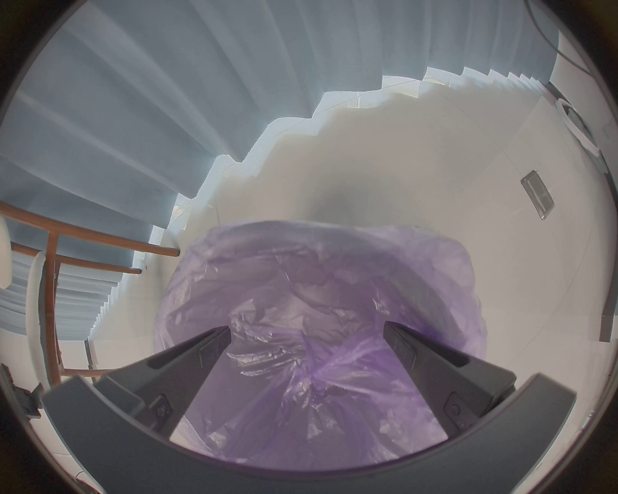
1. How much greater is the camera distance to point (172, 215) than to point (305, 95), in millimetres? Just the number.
202
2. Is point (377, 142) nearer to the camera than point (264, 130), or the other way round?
point (377, 142)
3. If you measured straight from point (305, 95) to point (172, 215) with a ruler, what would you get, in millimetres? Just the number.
608
